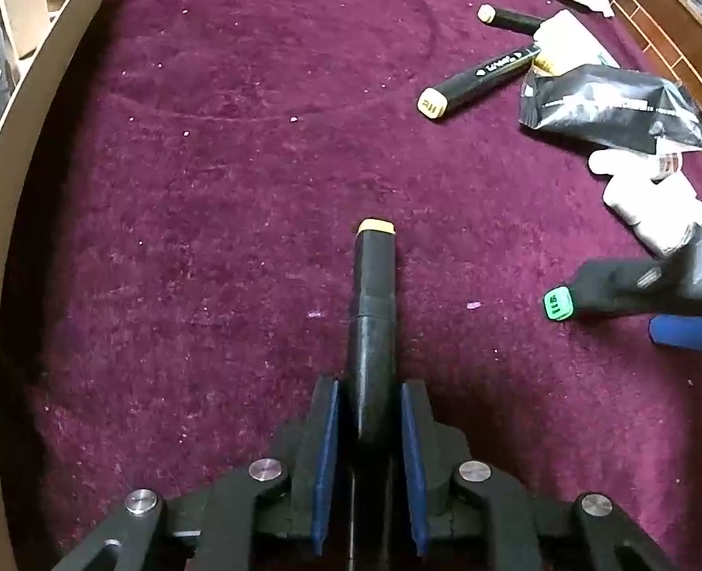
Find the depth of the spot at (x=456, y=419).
roughly 13.6 cm
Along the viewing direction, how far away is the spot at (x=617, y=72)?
roughly 18.0 cm
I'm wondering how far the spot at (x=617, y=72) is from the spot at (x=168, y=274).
roughly 25.7 cm
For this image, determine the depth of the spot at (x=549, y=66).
roughly 22.4 cm
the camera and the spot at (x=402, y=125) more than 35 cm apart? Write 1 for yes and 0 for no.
0
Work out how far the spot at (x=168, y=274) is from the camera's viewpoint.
roughly 12.8 cm
